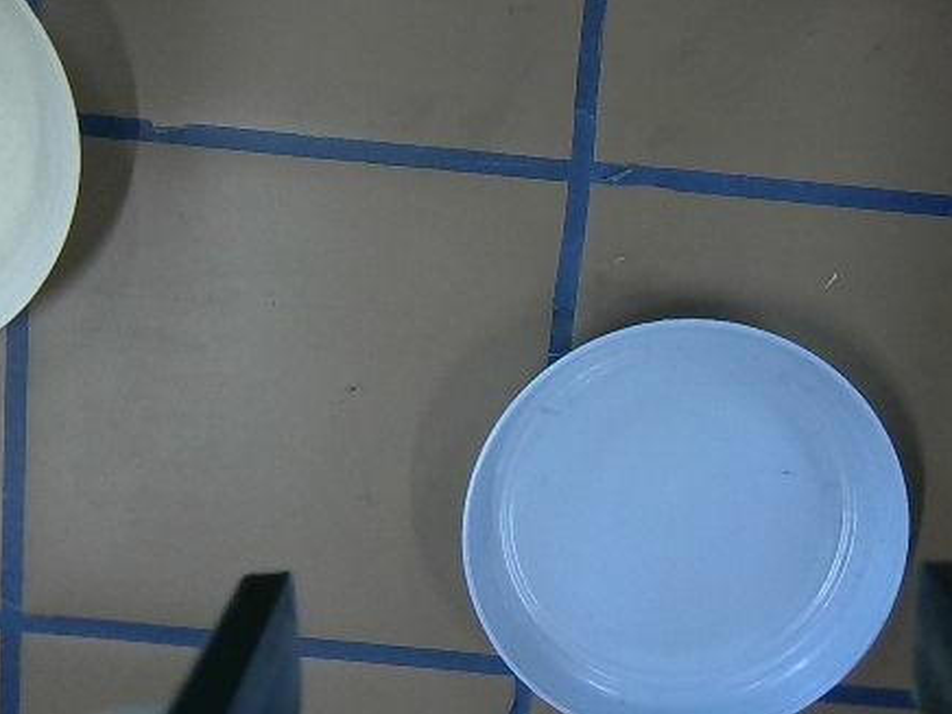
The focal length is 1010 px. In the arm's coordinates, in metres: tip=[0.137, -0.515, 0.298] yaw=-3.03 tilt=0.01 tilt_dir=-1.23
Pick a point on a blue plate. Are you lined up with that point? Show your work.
Blue plate: pixel (686, 518)
Going straight down, the gripper lands at: (555, 299)
Gap right in the picture ≈ 0.060 m
Gap up in the picture ≈ -0.105 m
Picture right, in the arm's axes = (cos(yaw), sin(yaw)) = (cos(-3.03), sin(-3.03)) = (-0.994, -0.111)
Picture up, in the arm's axes = (-sin(yaw), cos(yaw)) = (0.111, -0.994)
Move = gap right * picture right + gap up * picture up = 0.060 * (-0.994, -0.111) + (-0.105) * (0.111, -0.994) = (-0.071, 0.098) m
New position = tip + move = (0.137, -0.515) + (-0.071, 0.098) = (0.066, -0.417) m
Distance to move = sqrt((-0.071)^2 + 0.098^2) = 0.121 m
Lined up (within 0.02 m)? 0.121 >= 0.02, so no
